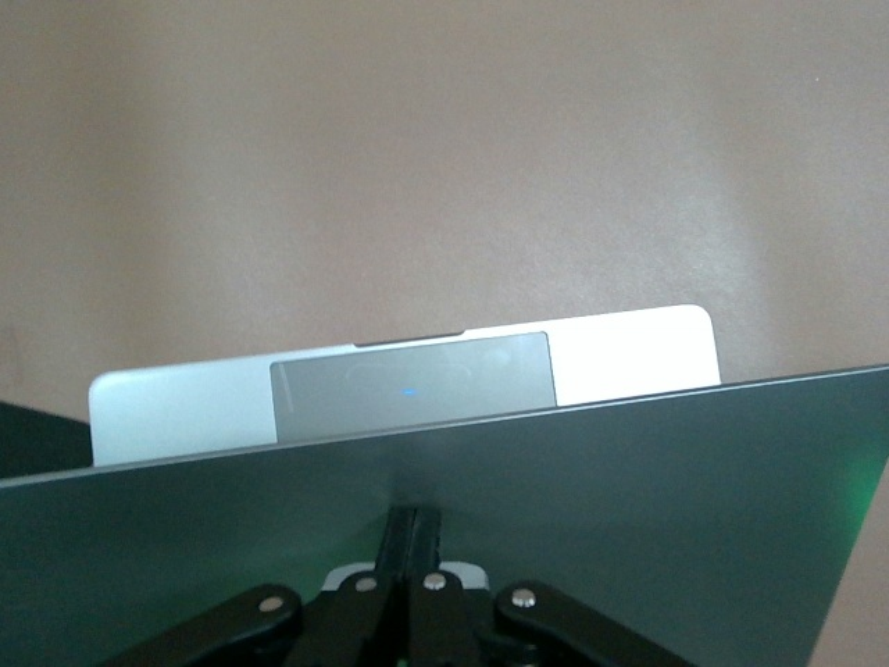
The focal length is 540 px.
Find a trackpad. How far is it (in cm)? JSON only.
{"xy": [328, 396], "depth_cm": 25.6}
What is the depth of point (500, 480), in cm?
15.5
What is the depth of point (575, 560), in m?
0.167
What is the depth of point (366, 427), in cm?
25.6
